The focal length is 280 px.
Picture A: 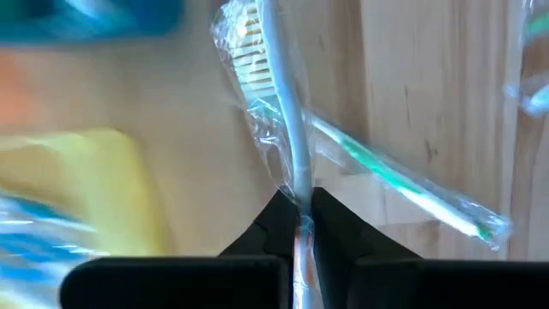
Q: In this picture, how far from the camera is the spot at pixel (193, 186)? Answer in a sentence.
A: Its depth is about 19.9 centimetres.
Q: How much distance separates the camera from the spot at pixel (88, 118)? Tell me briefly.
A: 19.2 centimetres.
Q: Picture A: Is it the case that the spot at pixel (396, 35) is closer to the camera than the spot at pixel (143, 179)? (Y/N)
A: Y
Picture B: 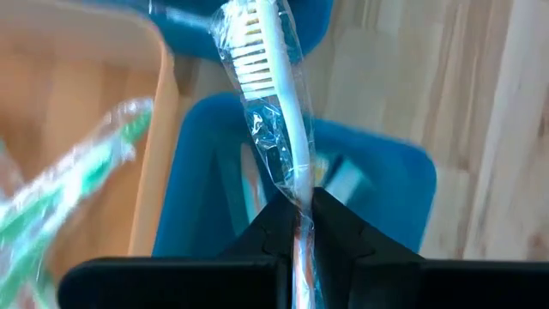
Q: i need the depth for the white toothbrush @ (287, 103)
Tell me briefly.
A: Roughly 9.4 centimetres from the viewpoint.
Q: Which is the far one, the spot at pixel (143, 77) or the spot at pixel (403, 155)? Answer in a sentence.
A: The spot at pixel (143, 77), it's more distant.
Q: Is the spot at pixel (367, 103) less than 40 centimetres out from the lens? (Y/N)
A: Y
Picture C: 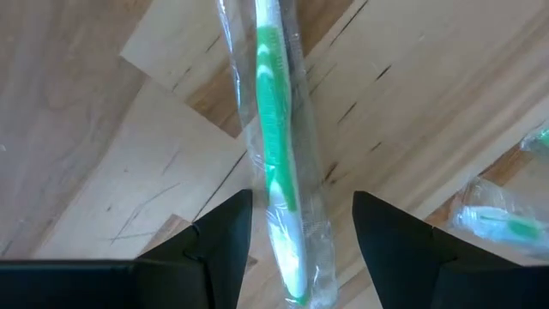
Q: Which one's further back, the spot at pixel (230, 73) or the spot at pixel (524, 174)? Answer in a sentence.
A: That would be the spot at pixel (524, 174).
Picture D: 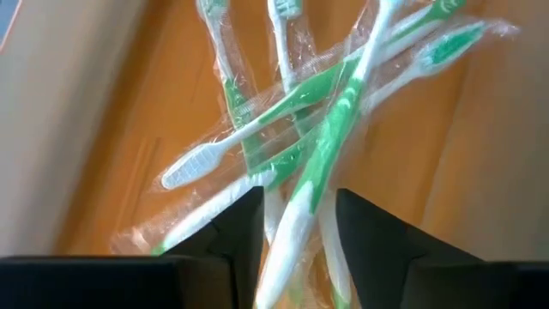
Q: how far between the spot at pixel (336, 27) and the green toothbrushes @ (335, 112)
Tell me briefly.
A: roughly 5.8 centimetres
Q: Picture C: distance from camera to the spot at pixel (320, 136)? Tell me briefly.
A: 10.0 centimetres.
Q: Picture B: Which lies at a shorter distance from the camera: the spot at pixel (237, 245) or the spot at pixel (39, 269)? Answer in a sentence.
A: I'd say the spot at pixel (237, 245).
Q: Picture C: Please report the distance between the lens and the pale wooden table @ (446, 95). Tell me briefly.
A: 9.8 centimetres or so.
